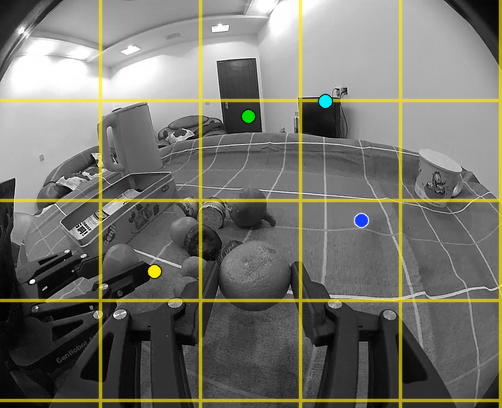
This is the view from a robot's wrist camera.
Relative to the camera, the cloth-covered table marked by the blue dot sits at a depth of 223 millimeters.
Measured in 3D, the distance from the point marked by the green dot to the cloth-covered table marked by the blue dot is 4489 millimeters.
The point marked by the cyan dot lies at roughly 1402 millimeters from the camera.
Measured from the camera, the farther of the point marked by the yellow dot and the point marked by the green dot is the point marked by the green dot.
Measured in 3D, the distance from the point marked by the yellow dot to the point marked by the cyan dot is 1793 millimeters.
